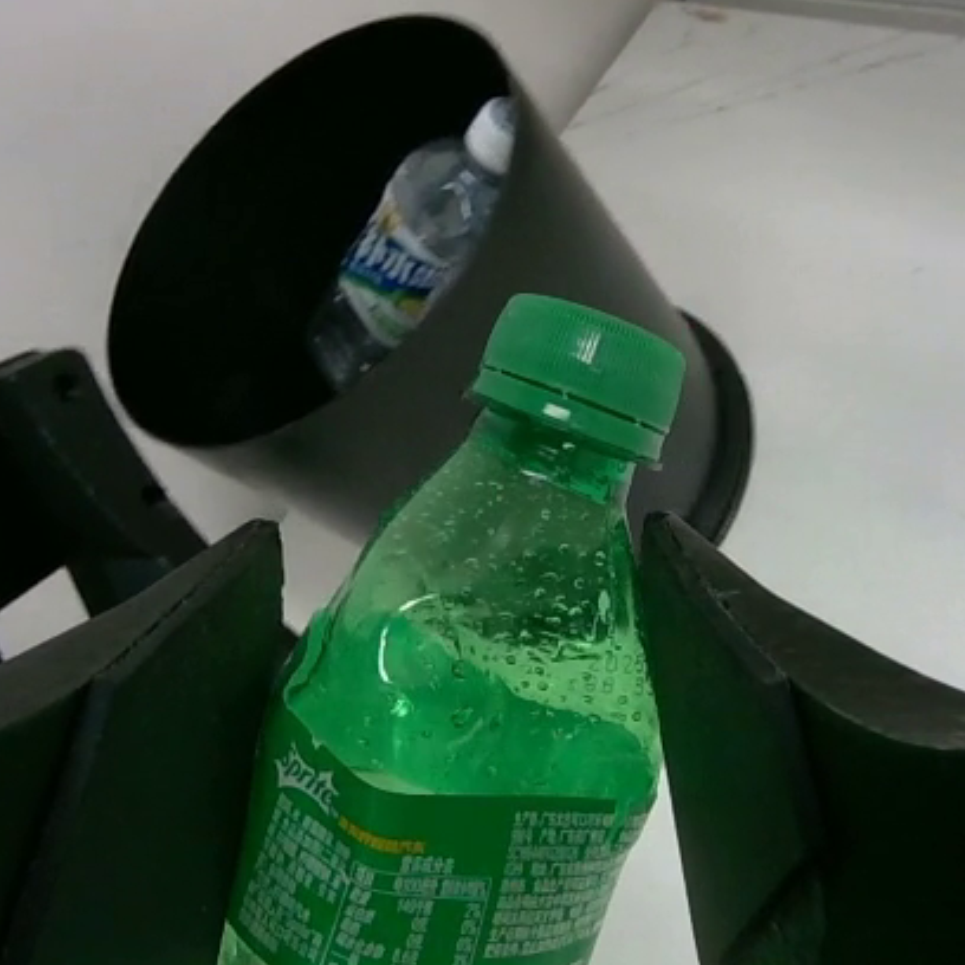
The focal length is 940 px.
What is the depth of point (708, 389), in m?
0.499
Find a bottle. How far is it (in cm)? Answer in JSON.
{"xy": [471, 741], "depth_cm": 10.7}
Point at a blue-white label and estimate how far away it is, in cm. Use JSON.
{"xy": [410, 244], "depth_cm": 42.2}
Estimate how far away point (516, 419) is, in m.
0.129
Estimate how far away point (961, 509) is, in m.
0.442
